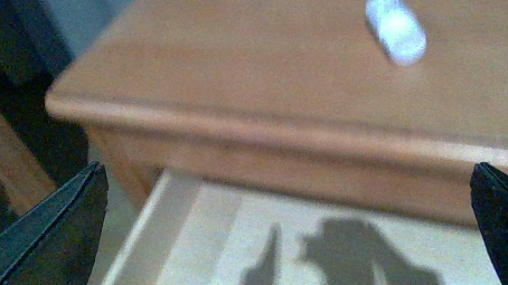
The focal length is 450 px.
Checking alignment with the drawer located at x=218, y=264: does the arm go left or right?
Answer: Left.
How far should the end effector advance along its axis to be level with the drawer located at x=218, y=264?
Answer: 19.1 cm.
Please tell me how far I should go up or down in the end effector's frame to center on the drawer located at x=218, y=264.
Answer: Down by 27.9 cm.
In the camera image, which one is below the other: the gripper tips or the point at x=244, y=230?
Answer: The point at x=244, y=230.
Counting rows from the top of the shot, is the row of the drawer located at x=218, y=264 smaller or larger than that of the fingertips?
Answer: Larger.
